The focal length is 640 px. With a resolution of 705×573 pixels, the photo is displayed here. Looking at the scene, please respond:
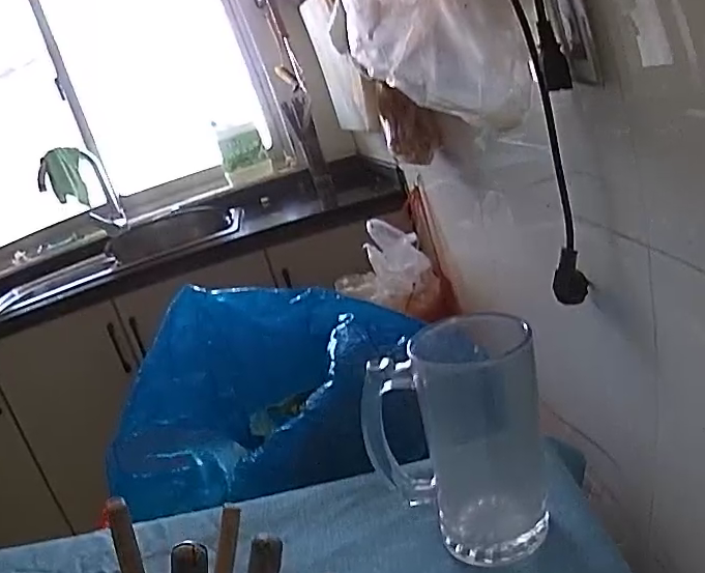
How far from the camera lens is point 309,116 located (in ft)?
5.860

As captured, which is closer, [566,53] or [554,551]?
[554,551]

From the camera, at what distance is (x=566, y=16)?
1.514 ft

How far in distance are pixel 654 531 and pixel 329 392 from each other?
352mm

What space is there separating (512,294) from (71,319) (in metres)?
1.018

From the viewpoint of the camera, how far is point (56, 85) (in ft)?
6.040

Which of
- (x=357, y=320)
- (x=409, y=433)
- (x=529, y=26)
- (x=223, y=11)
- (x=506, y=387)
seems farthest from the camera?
(x=223, y=11)

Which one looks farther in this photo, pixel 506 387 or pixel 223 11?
pixel 223 11

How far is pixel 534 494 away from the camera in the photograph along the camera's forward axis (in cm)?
39.3

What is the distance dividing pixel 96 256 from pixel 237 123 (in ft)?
1.969

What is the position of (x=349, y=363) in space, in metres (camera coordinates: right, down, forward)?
(-0.003, 0.076, 0.633)

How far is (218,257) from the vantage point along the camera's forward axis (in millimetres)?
1407

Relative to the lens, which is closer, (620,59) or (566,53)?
(620,59)

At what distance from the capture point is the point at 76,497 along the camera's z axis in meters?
1.499

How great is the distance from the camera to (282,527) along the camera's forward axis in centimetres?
47.9

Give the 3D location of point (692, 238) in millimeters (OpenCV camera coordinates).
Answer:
(246, -47, 411)

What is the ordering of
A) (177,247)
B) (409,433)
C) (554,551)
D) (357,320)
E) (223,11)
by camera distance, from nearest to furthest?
(554,551), (409,433), (357,320), (177,247), (223,11)

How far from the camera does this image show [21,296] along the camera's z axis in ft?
5.211

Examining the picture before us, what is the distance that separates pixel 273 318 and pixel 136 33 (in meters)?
1.465

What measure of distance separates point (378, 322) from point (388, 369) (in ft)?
1.097

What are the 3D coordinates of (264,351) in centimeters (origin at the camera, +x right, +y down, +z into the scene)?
(-11.0, 8.2, 78.5)

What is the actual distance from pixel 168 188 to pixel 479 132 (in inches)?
54.37

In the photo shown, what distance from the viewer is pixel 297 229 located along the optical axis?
141.7 cm
